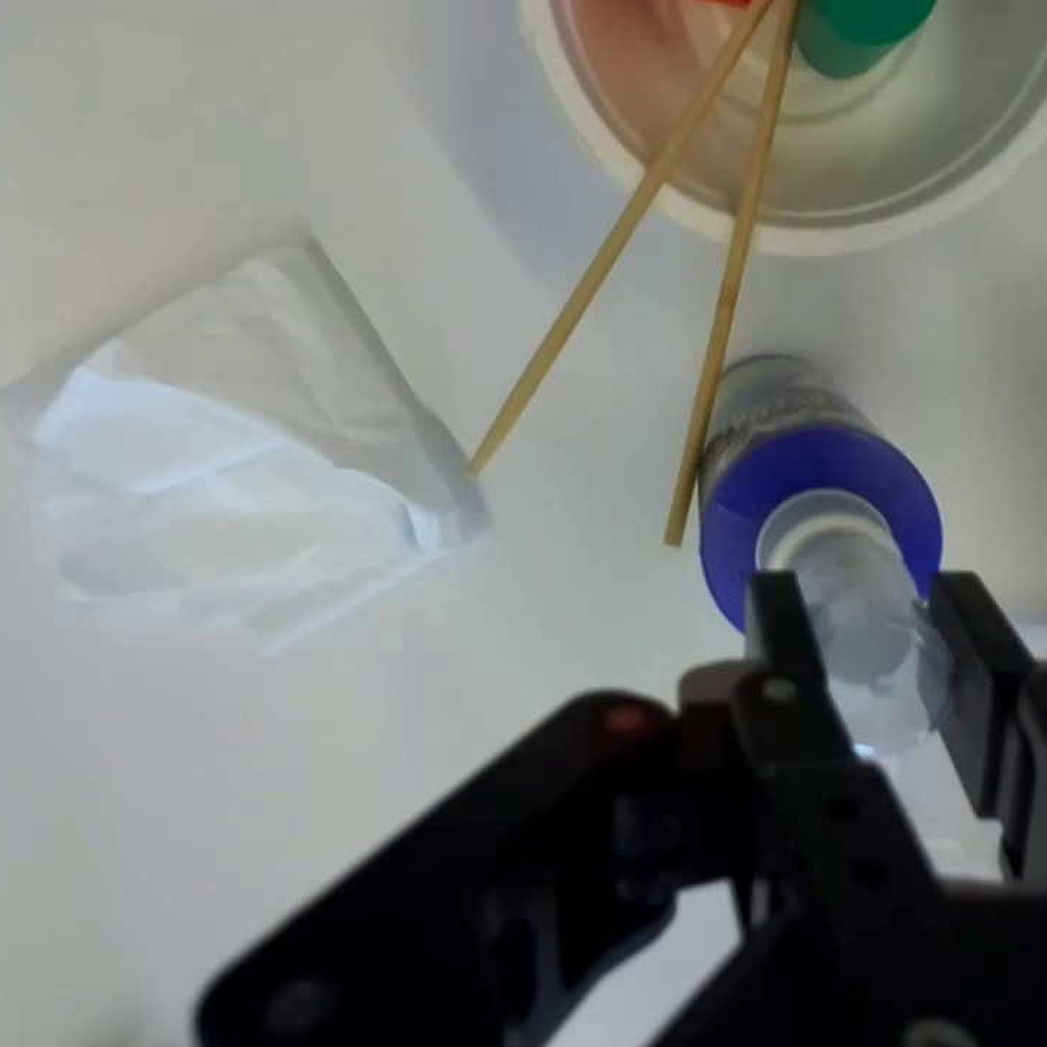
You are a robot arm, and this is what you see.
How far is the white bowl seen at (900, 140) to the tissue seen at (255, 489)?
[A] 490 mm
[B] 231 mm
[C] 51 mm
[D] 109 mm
[B] 231 mm

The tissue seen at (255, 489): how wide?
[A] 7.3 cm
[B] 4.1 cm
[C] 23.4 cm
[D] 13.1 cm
[D] 13.1 cm

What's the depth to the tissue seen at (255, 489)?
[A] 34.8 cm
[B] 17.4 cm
[A] 34.8 cm

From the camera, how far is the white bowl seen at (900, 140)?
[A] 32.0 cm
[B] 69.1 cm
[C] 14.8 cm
[A] 32.0 cm

